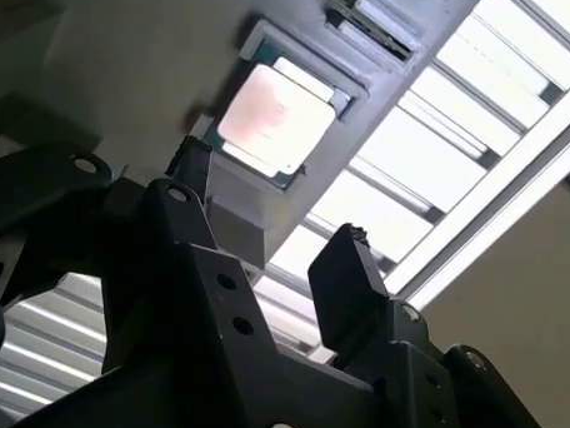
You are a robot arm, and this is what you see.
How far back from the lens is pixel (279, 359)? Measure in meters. 0.076 meters.
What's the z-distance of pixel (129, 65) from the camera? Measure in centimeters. 21.5 centimeters.
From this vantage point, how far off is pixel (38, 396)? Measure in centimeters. 32.9 centimeters.
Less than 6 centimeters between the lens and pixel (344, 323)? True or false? False.
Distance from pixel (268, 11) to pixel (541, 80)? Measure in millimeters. 133 millimeters.
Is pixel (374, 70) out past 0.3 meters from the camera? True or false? False.
